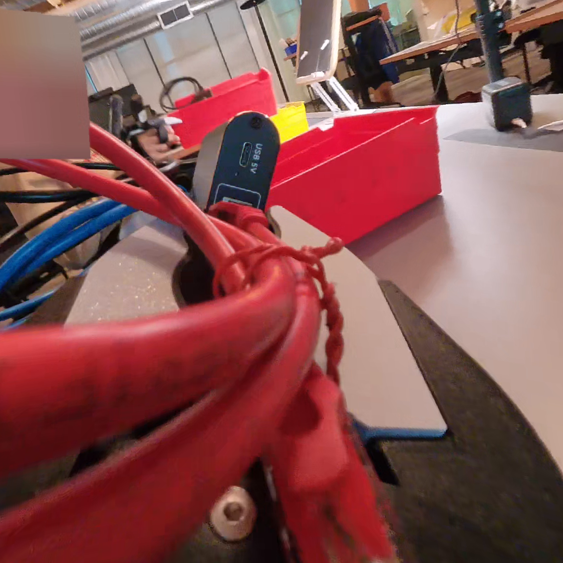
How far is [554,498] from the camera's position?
0.212 ft

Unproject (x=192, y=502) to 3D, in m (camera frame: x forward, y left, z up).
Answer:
(0.048, 0.011, -0.024)

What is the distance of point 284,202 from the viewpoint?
1.322 feet

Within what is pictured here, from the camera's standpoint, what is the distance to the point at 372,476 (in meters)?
0.06

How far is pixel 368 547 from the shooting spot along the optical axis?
0.174 feet

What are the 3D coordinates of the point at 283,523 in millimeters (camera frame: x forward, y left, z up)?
(53, 1, -29)

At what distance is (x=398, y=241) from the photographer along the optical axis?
0.44m

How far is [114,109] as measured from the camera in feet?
1.24

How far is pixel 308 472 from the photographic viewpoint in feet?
0.20

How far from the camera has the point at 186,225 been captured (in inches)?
3.76

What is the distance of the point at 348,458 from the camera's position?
64 millimetres
